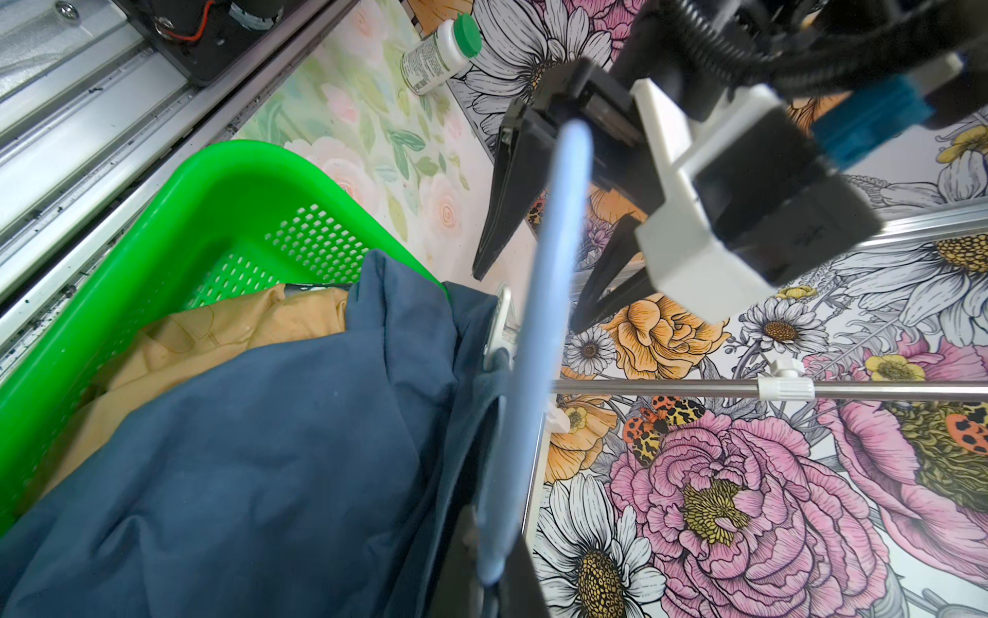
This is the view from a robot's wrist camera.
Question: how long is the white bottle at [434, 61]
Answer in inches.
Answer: Looks like 4.3 inches.

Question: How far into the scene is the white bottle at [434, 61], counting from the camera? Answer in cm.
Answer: Depth: 43.6 centimetres.

